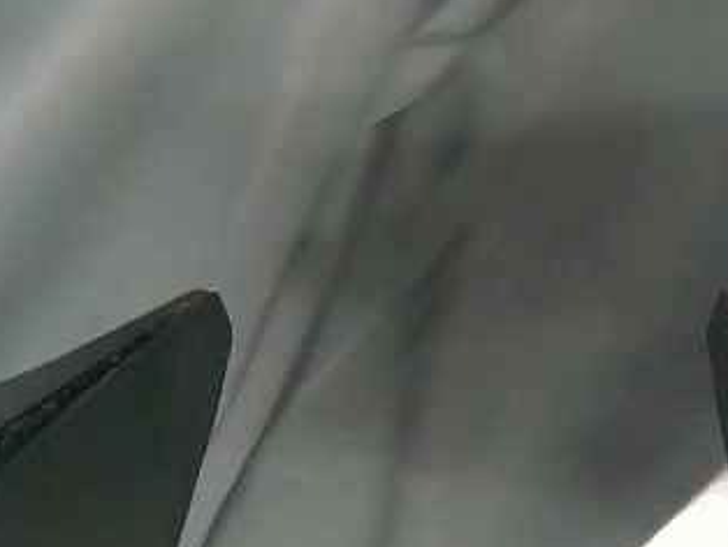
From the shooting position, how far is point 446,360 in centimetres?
20.1

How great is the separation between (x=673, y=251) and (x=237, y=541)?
5.38 inches

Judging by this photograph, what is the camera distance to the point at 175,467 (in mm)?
134

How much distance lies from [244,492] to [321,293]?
6.3cm

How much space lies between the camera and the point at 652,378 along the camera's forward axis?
0.188 metres

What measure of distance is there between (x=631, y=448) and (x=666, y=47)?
0.293 feet

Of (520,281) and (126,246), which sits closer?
(520,281)

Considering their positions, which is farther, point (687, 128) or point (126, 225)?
point (126, 225)

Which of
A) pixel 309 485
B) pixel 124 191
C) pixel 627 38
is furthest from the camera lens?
pixel 309 485

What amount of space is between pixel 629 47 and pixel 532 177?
0.032 m

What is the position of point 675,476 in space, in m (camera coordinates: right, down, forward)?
(0.069, 0.045, 0.196)

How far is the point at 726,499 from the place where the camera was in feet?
0.640

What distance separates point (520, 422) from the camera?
20.2 centimetres

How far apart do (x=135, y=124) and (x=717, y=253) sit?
123mm

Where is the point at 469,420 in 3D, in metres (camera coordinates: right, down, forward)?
(0.024, 0.033, 0.206)

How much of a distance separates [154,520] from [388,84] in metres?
0.092

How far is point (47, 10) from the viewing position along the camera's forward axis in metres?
0.194

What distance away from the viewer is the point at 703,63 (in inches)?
6.18

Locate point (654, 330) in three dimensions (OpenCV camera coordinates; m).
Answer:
(0.060, 0.012, 0.183)

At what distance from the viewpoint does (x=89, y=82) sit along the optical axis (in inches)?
7.81

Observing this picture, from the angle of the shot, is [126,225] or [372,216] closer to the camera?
[372,216]

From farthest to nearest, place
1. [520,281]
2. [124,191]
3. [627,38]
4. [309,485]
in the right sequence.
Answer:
[309,485] → [124,191] → [520,281] → [627,38]

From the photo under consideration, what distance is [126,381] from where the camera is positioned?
117mm
